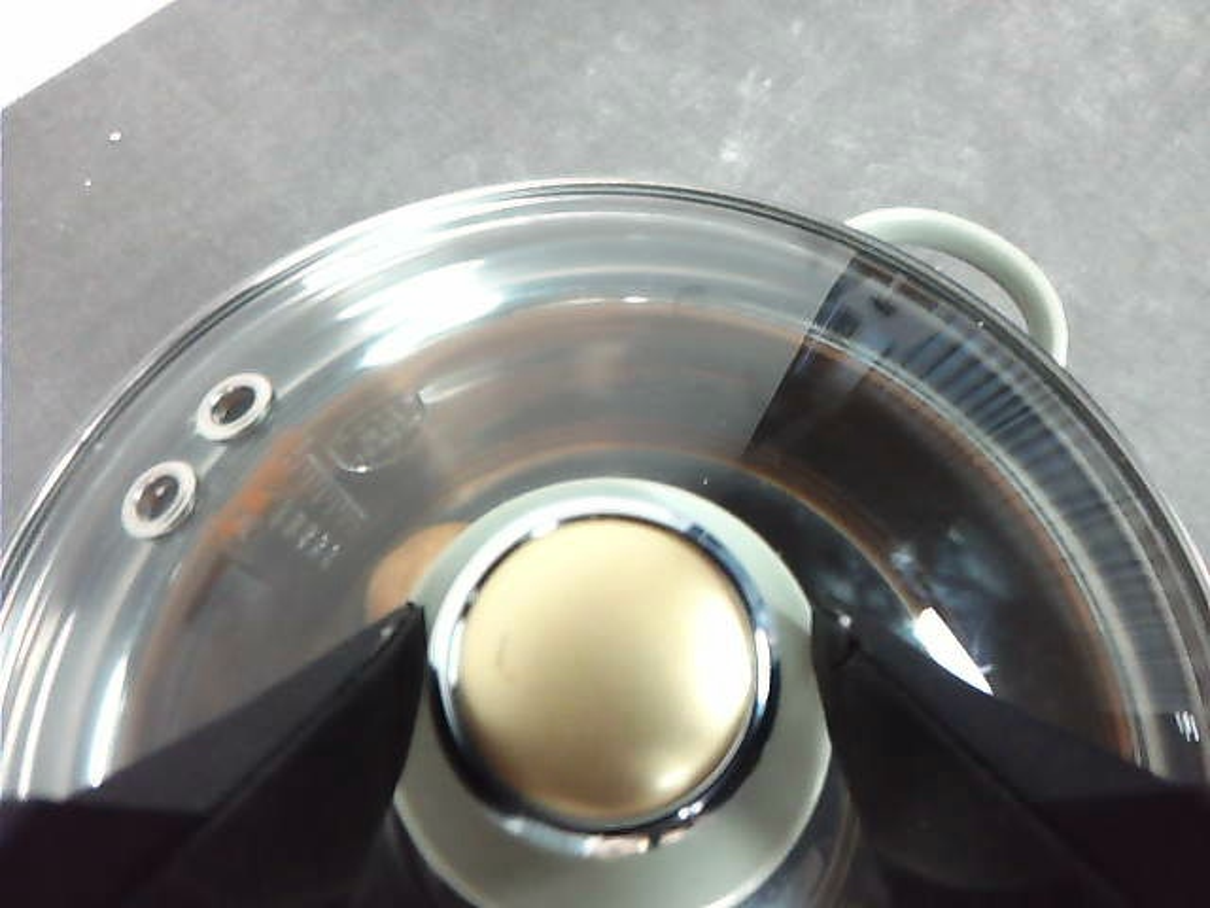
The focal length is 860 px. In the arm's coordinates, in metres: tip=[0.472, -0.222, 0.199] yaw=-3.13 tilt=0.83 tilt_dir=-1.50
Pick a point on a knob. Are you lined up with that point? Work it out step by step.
Knob: at (602, 670)
Going straight down, the gripper lands at: (618, 628)
Gap right in the image ≈ -0.002 m
Gap up in the image ≈ -0.009 m
Image right, in the arm's axes = (cos(yaw), sin(yaw)) = (cos(-3.13), sin(-3.13)) = (-1.000, -0.012)
Image up, in the arm's axes = (-sin(yaw), cos(yaw)) = (0.012, -1.000)
Move = gap right × image right + gap up × image up = -0.002 × (-1.000, -0.012) + (-0.009) × (0.012, -1.000) = (0.002, 0.009) m
Goal = tip + move = (0.472, -0.222) + (0.002, 0.009) = (0.474, -0.213) m
Length of the move = √(0.002² + 0.009²) = 0.009 m
Lined up (within 0.02 m)? 0.009 < 0.02, so yes
